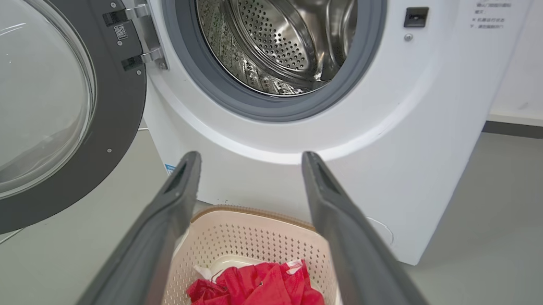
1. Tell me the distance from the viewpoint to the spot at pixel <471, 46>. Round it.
0.29 meters
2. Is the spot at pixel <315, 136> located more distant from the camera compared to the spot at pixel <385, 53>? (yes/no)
Yes
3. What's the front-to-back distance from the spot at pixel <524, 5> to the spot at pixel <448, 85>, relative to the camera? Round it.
0.07 meters
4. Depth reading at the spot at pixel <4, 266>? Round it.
0.61 meters
